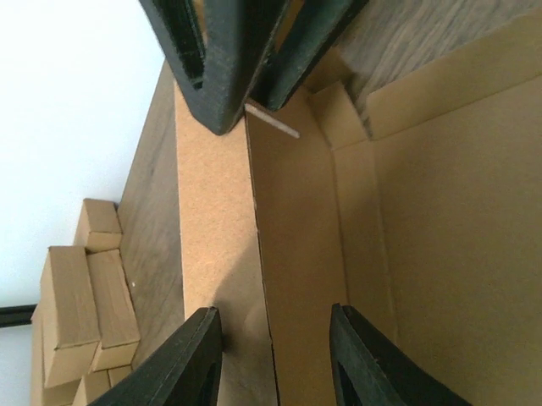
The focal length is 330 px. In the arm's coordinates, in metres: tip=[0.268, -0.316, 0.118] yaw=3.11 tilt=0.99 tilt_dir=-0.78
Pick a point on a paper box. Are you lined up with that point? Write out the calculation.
Paper box: at (117, 346)
Going straight down, the gripper lands at: (276, 326)
Offset right in the image ≈ -0.425 m
Offset up in the image ≈ -0.094 m
Image right, in the arm's axes = (cos(yaw), sin(yaw)) = (cos(3.11), sin(3.11)) = (-1.000, 0.032)
Image up, in the arm's axes = (-sin(yaw), cos(yaw)) = (-0.032, -1.000)
Move = offset right × image right + offset up × image up = -0.425 × (-1.000, 0.032) + (-0.094) × (-0.032, -1.000) = (0.428, 0.080) m
New position = tip + move = (0.268, -0.316) + (0.428, 0.080) = (0.696, -0.236) m
Length of the move = √(0.428² + 0.080²) = 0.435 m
Lined up (within 0.02 m)? 0.435 ≥ 0.02, so no
